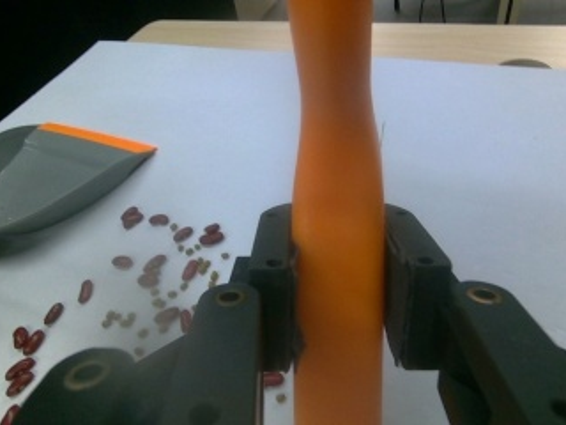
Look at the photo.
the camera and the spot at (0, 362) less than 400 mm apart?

yes

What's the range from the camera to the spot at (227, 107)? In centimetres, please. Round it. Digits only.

38

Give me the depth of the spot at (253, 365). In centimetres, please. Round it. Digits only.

5

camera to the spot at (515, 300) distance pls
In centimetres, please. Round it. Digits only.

7

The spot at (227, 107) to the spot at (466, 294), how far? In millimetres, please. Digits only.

343

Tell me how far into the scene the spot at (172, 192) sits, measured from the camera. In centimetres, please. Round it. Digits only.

32

